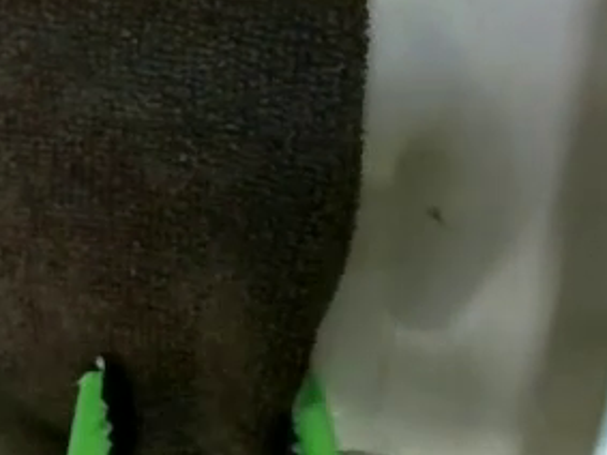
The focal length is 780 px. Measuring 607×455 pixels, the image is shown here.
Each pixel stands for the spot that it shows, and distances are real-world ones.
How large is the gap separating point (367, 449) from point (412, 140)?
0.068 meters

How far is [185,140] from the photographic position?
0.419ft

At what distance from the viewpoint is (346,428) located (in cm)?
16.4

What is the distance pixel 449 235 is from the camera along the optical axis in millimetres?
149

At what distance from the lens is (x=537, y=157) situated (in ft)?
0.471

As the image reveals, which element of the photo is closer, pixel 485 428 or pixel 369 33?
pixel 369 33

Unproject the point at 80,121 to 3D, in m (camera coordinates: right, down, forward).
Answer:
(-0.037, -0.018, 0.127)

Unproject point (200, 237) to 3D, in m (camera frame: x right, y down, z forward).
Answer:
(-0.018, 0.002, 0.133)

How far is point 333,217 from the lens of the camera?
0.134m

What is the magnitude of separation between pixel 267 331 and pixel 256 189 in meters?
0.026

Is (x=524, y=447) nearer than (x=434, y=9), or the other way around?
(x=434, y=9)

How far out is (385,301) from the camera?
0.154 m

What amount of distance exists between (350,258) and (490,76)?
0.043m

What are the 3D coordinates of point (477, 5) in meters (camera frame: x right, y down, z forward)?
(0.032, -0.039, 0.134)

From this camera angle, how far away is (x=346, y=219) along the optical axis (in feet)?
0.454

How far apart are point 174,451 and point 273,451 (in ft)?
0.065

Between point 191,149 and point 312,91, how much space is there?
2.2 centimetres

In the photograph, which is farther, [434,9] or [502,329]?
[502,329]

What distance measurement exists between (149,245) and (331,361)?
0.155 feet

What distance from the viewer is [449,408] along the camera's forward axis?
0.163 meters

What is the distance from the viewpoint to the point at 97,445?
0.380 feet
